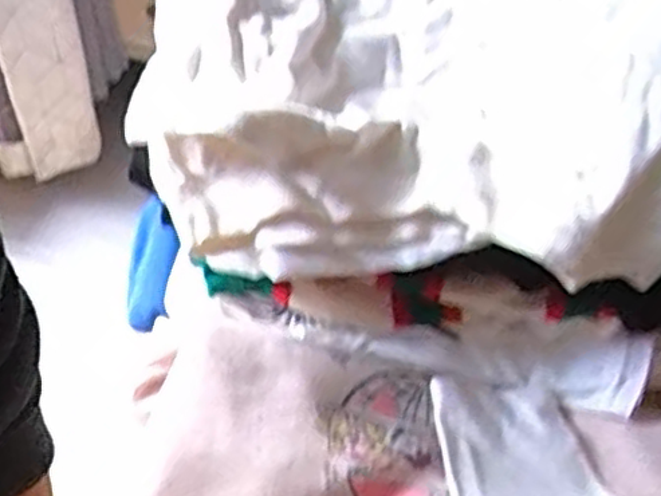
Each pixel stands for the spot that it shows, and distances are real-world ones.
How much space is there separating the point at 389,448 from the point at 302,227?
0.490 ft

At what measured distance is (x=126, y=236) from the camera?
4.654 ft

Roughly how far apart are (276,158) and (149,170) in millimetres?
102

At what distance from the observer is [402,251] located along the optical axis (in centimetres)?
52.8

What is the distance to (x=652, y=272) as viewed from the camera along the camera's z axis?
522 millimetres

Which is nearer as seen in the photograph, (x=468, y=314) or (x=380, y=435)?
(x=380, y=435)

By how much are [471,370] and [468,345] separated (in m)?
0.020

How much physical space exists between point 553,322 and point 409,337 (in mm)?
102

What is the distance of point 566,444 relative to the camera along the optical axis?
56.4cm

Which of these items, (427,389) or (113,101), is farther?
(113,101)

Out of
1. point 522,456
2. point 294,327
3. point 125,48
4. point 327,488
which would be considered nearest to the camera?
point 327,488

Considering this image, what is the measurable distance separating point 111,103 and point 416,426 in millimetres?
1111

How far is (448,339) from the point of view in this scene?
621 millimetres

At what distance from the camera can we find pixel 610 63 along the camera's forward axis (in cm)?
54.8

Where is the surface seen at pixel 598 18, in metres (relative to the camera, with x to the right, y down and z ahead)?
(0.174, -0.149, 0.576)

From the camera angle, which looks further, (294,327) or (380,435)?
(294,327)

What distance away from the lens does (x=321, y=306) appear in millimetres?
602

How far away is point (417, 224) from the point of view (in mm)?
521

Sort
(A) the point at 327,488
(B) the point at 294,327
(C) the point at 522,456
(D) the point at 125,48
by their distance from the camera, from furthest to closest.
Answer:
(D) the point at 125,48
(B) the point at 294,327
(C) the point at 522,456
(A) the point at 327,488

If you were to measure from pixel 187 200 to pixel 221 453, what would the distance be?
162 millimetres

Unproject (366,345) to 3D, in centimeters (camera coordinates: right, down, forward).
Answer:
(2.6, 7.1, 61.0)

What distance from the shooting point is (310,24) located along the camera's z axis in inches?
22.01

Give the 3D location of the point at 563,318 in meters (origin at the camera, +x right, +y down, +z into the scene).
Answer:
(0.166, 0.051, 0.612)
